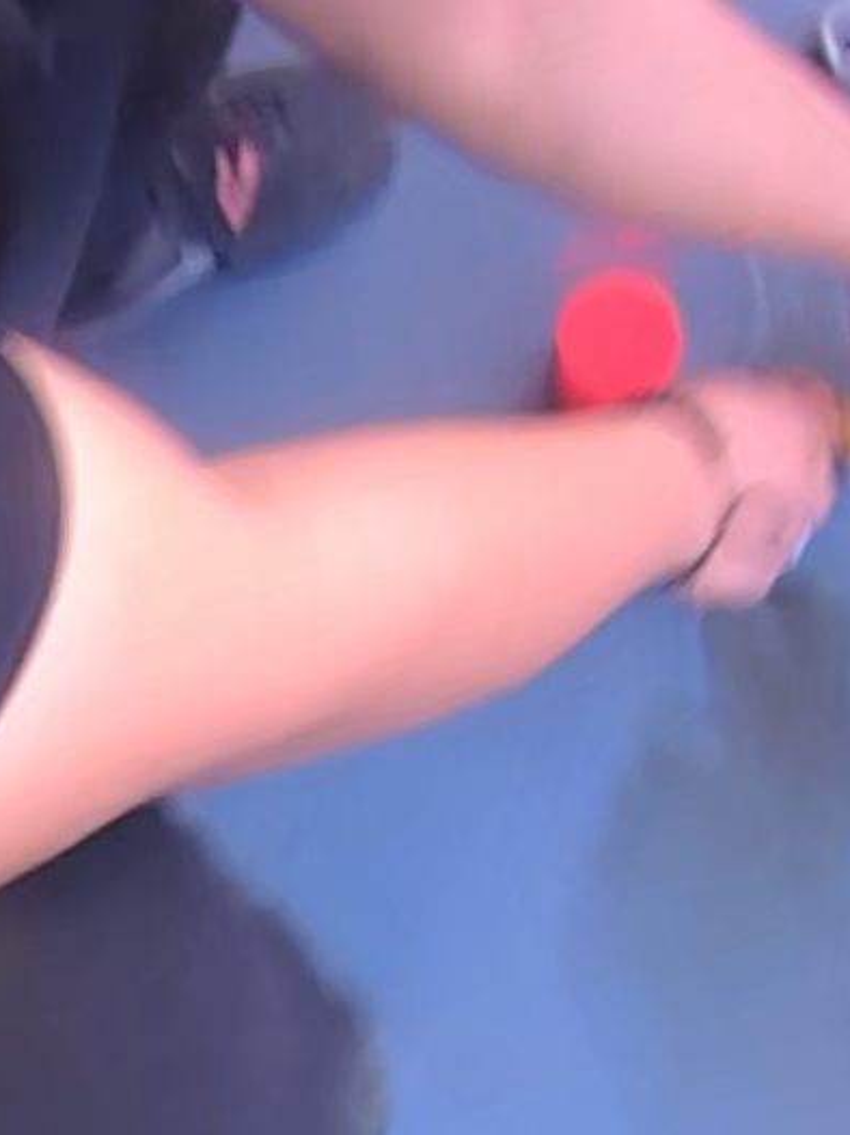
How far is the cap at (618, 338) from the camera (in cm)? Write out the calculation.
Opposite edges: (617, 267), (617, 404)
True size ≈ 7.0 cm
Apparent size = 404 − 267 = 137 px
Focal length ≈ 1300 px
Depth = focal length × true size ÷ apparent size = 1300 × 7.0 ÷ 137 = 66.4 cm
